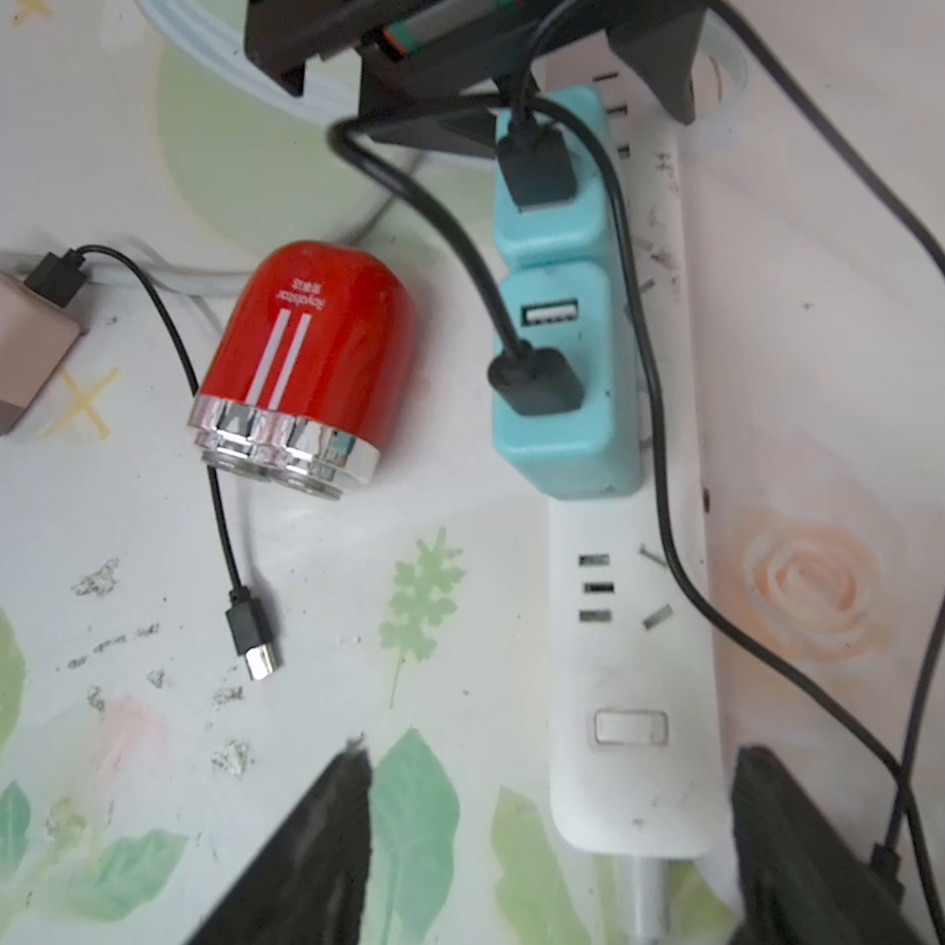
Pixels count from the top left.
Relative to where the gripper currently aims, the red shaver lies 0.07 m to the left and 0.02 m up.
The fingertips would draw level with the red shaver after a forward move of 0.11 m.
